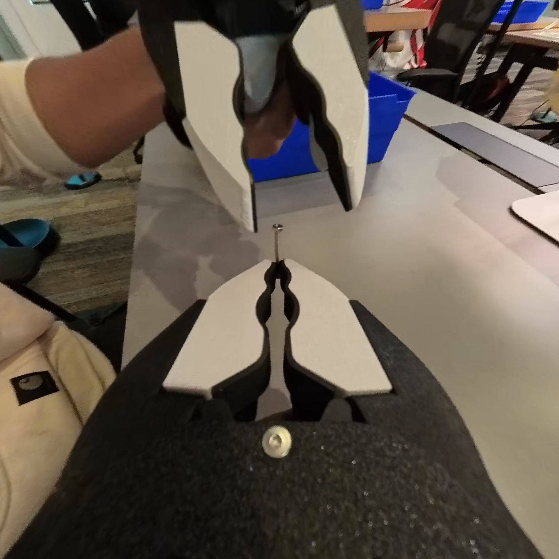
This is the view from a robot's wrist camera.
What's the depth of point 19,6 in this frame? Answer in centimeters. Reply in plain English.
The distance between the lens and point 19,6 is 294.0 cm.
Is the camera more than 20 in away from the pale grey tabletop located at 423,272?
no
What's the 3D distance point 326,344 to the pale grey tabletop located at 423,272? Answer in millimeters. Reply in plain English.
The vector from point 326,344 to the pale grey tabletop located at 423,272 has a length of 244 mm.
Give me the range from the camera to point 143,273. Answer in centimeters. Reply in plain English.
From the lens, point 143,273 is about 26.6 cm away.
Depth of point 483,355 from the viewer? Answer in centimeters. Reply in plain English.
The camera sees point 483,355 at a depth of 20.8 cm.
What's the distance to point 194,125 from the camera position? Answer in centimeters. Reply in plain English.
From the lens, point 194,125 is about 10.1 cm away.
